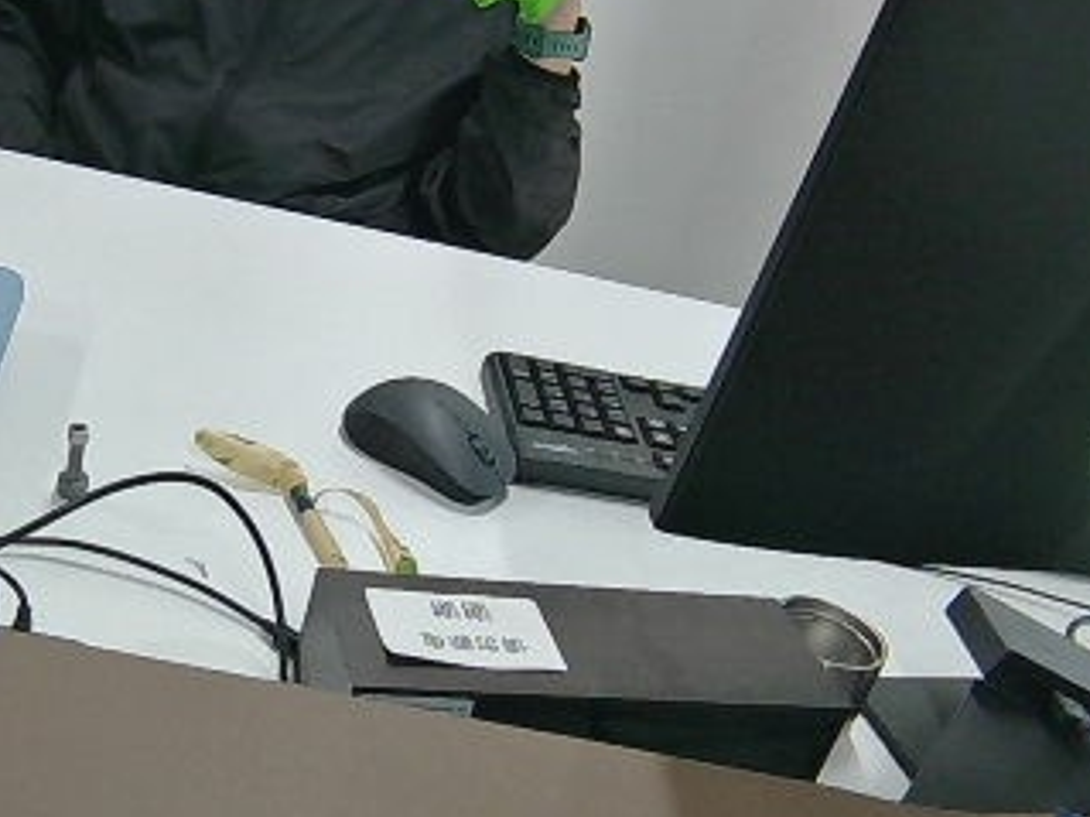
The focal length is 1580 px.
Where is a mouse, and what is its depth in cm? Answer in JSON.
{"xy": [425, 429], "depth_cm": 89.6}
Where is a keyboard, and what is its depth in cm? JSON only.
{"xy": [589, 429], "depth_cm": 95.8}
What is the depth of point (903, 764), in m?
0.770
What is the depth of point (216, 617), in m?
0.755
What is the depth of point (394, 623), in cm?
66.3
